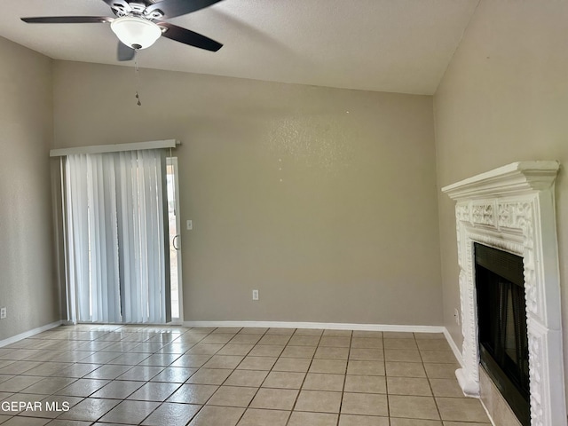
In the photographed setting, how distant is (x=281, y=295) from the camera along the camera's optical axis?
4.13 metres

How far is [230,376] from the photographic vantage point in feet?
9.65

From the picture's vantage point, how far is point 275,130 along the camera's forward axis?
4.11 m

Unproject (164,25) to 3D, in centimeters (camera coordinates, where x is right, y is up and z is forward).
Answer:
(-74, 116, 236)

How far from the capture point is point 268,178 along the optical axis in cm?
413

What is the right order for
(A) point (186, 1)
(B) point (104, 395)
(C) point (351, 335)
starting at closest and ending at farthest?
(A) point (186, 1) → (B) point (104, 395) → (C) point (351, 335)

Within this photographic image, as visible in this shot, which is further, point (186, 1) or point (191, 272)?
point (191, 272)

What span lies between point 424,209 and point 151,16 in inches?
115

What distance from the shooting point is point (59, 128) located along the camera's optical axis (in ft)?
15.0

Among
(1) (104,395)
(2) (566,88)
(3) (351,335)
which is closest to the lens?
(2) (566,88)

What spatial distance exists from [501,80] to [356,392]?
82.4 inches

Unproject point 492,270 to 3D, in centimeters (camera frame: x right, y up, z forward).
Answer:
(109, -30, 200)

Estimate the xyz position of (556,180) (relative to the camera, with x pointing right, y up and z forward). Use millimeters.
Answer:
(951, 113, 1331)

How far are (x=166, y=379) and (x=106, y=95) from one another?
3.28 metres

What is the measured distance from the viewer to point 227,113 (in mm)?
4207

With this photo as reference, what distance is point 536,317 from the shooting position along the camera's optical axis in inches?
55.7

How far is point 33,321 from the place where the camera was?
13.8 feet

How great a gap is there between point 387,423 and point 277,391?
0.78m

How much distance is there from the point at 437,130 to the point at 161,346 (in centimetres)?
335

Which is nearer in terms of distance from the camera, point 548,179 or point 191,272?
point 548,179

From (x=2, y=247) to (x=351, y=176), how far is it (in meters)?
3.63

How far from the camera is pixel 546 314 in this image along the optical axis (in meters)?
1.34

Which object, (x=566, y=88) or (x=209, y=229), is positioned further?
(x=209, y=229)
